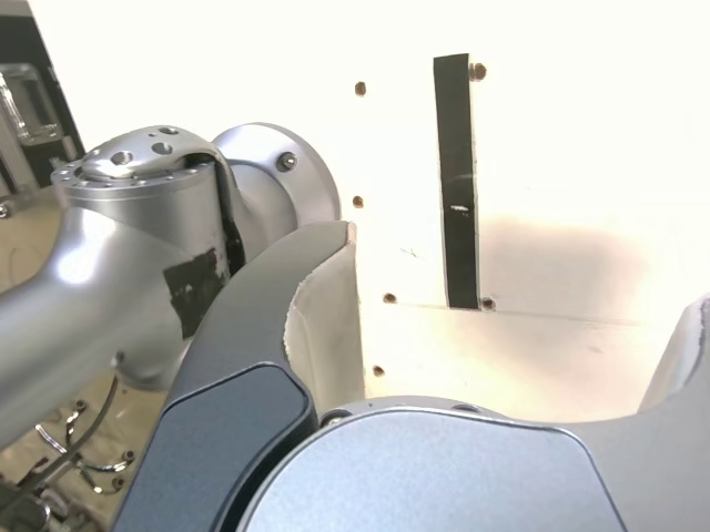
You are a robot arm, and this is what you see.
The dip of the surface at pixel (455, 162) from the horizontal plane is 1 deg.
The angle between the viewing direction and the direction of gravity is 34 deg.
